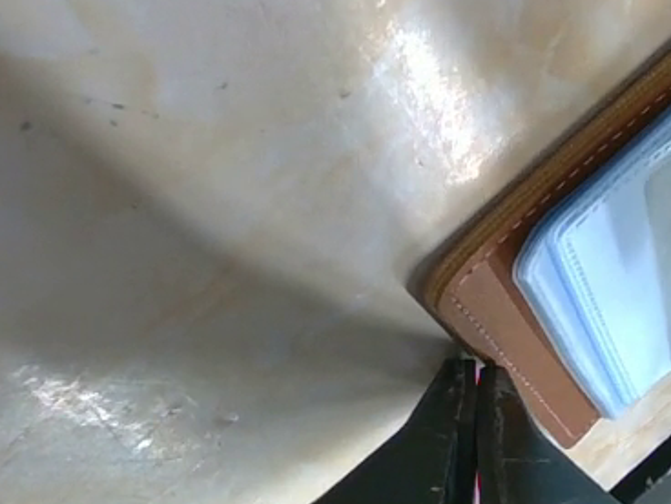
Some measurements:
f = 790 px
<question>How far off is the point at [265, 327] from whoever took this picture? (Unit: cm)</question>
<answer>I'd estimate 11.0 cm.</answer>
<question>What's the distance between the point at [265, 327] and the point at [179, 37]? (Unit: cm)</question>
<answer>Looks like 4.5 cm.</answer>
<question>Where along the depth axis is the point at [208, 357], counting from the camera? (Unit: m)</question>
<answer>About 0.108 m from the camera.</answer>
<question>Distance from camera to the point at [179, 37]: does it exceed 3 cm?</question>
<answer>yep</answer>
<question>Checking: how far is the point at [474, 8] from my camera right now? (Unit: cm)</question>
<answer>The depth is 9.3 cm.</answer>
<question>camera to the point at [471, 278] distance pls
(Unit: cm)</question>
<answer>Maybe 12.4 cm.</answer>
